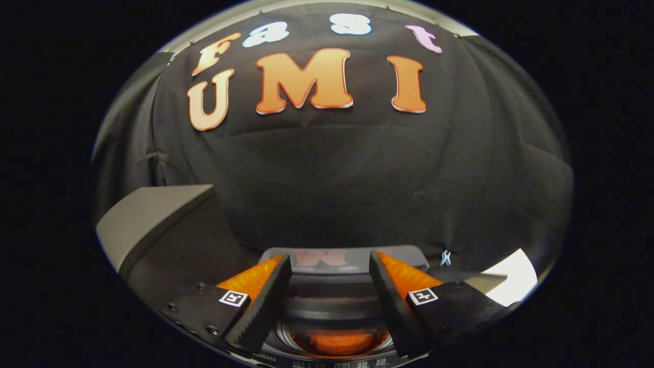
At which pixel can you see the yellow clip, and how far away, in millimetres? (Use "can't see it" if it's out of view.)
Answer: can't see it
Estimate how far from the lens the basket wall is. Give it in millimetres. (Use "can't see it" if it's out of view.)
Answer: can't see it
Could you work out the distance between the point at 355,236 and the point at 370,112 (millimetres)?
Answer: 694 millimeters
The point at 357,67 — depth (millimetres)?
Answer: 485 millimeters
